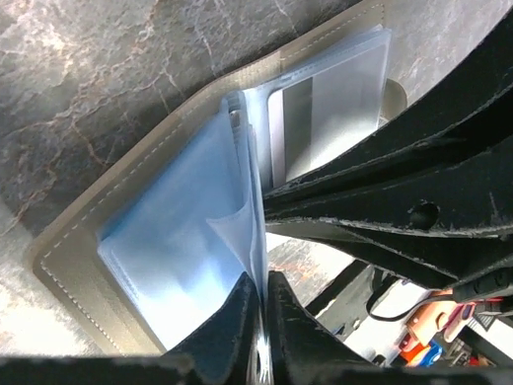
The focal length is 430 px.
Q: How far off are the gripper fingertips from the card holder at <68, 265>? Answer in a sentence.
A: It's 6 cm.
